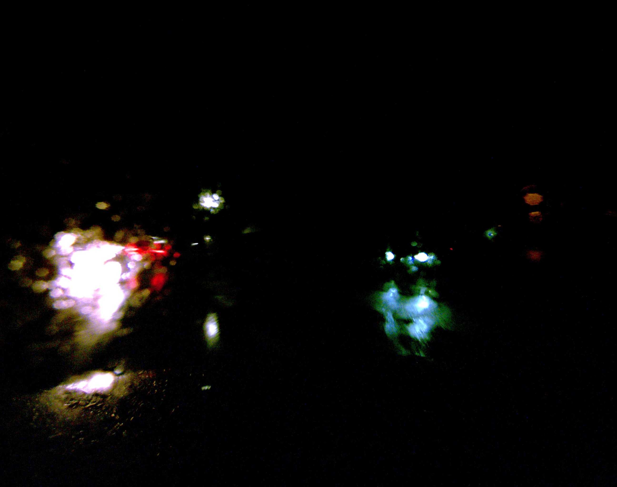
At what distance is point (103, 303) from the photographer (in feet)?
20.3

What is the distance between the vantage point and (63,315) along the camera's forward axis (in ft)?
17.1

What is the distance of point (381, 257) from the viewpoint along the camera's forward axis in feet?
65.2

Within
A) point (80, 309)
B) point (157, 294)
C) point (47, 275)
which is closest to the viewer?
point (80, 309)

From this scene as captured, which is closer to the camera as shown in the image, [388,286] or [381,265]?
[388,286]

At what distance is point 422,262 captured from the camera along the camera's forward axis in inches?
386

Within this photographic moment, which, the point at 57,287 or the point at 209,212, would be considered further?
the point at 209,212

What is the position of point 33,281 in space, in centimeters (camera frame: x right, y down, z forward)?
(-1271, 165, 995)

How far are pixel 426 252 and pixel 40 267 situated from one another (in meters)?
26.2

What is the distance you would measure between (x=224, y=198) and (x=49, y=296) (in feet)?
148

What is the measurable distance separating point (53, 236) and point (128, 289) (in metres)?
55.6

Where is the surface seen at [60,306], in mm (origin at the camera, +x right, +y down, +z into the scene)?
(-6798, 1652, 5906)

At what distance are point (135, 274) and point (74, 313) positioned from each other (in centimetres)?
1139

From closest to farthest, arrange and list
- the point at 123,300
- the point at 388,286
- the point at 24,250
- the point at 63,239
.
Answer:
the point at 123,300, the point at 388,286, the point at 24,250, the point at 63,239

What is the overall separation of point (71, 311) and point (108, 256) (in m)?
16.6

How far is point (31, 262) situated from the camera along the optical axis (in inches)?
833

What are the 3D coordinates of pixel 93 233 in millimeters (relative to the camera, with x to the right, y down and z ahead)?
(-63004, -3724, 63023)

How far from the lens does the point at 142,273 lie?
15.0 metres

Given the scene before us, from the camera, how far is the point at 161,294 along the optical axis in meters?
7.25

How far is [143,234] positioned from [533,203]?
6376 cm

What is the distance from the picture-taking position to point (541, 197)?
34.5 m

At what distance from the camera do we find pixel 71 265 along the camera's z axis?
17018mm

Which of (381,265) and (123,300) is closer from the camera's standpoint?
(123,300)
